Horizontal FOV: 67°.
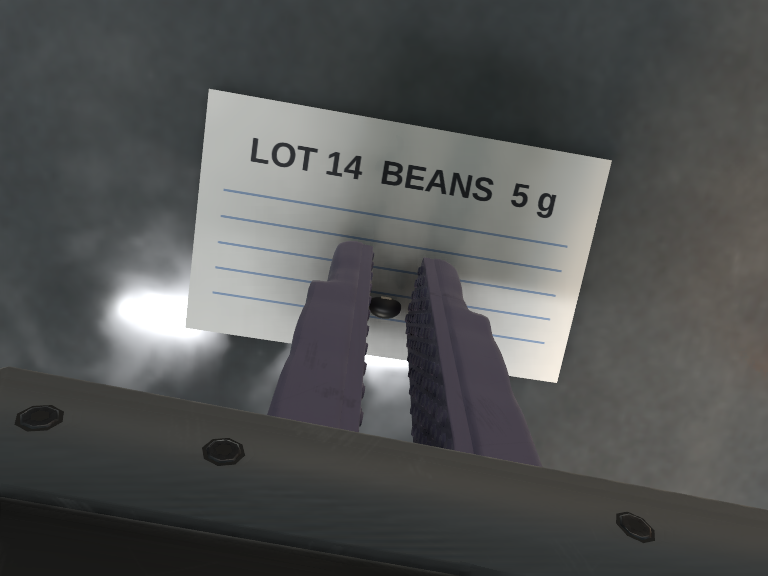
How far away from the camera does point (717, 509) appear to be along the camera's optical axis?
7.8cm

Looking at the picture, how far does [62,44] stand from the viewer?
0.173 meters

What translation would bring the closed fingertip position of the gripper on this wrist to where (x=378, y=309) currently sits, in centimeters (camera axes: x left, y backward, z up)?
(0.4, 0.0, -0.8)

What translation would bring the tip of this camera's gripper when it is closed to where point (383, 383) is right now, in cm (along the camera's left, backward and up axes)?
(0.2, -1.4, -3.4)

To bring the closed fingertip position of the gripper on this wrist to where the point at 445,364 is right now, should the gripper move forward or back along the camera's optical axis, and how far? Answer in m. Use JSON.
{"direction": "back", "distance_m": 0.065}

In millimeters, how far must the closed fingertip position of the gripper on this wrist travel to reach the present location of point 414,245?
15

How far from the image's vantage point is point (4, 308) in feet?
0.621

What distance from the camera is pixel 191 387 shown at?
198mm

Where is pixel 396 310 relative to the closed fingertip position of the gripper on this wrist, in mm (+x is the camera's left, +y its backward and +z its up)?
(-2, -1, -8)

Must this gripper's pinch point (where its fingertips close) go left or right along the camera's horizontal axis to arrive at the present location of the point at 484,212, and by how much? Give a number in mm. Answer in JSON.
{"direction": "right", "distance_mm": 30}

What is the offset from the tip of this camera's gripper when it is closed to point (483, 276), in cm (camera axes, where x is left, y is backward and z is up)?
(-3.1, -0.5, 0.3)

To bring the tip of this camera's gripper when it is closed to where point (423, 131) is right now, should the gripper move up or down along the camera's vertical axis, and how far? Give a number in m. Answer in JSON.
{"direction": "up", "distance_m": 0.048}

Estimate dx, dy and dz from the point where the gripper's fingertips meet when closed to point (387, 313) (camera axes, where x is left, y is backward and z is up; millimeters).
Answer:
(1, 0, -9)

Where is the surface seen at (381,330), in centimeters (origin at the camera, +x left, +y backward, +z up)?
(0.1, -19.3, -1.4)

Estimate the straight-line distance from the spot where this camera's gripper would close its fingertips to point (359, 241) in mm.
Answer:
17

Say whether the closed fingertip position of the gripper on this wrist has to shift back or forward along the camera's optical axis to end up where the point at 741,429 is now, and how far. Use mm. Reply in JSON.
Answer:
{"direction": "forward", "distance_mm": 23}

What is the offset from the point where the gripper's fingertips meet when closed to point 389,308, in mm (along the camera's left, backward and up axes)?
(0, 0, -8)
